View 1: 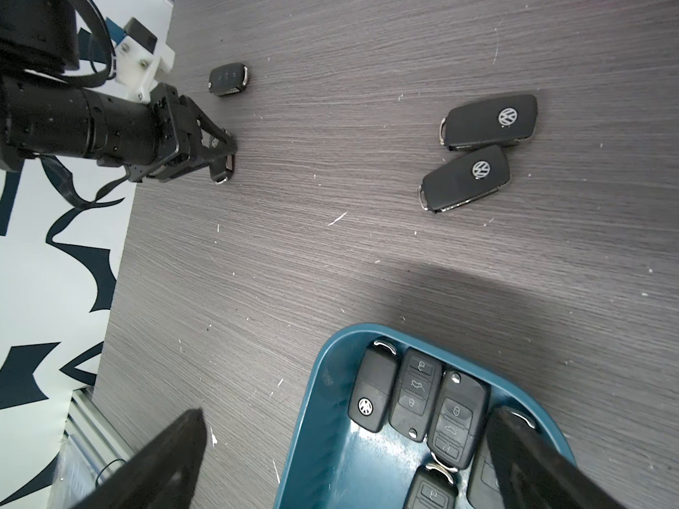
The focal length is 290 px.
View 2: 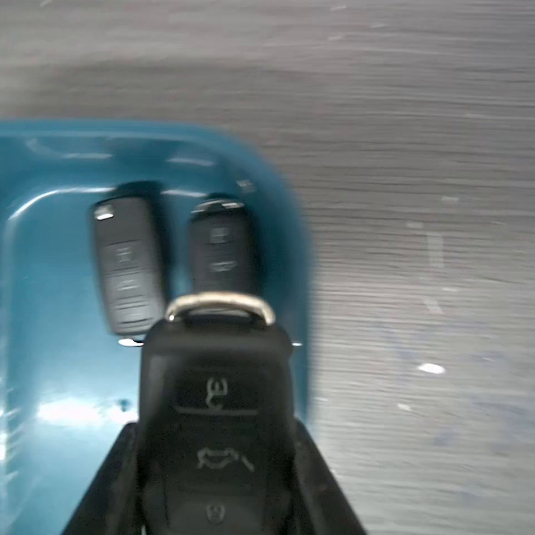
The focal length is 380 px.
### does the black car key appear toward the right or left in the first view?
right

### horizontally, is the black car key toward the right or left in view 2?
left

